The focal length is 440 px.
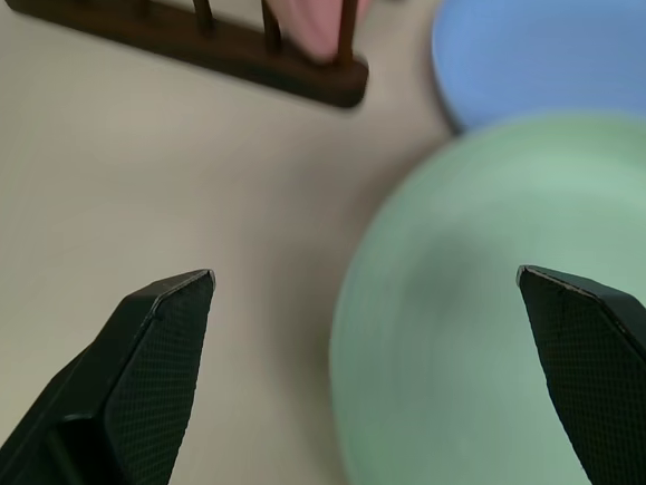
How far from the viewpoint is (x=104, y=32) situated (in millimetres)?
242

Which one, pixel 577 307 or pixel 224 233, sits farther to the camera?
pixel 224 233

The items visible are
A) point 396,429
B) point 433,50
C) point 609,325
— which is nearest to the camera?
point 609,325

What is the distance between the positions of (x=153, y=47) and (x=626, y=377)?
0.836 ft

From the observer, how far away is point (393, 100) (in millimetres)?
232

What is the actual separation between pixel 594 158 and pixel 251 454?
191mm

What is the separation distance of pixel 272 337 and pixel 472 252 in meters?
0.089

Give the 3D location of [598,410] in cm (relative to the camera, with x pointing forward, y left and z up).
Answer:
(7.2, -4.6, -2.8)

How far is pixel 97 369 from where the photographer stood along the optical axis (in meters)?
0.061

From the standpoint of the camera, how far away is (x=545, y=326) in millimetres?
91

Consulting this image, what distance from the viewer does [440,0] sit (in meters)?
0.260

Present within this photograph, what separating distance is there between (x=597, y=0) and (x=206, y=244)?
0.262 metres

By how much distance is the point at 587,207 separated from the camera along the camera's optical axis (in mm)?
190

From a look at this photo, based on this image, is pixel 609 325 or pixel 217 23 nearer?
pixel 609 325

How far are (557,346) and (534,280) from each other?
1.6cm

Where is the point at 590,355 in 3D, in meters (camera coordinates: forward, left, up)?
(0.074, -0.046, -0.019)

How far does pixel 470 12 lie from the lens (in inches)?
9.47

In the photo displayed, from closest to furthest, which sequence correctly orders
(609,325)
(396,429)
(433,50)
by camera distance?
(609,325)
(396,429)
(433,50)

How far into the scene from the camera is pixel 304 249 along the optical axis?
0.194m

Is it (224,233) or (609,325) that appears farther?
(224,233)

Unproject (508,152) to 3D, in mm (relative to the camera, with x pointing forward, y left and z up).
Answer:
(190, -80, 39)

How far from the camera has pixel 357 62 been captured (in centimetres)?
22.4

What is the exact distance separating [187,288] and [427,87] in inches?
7.64
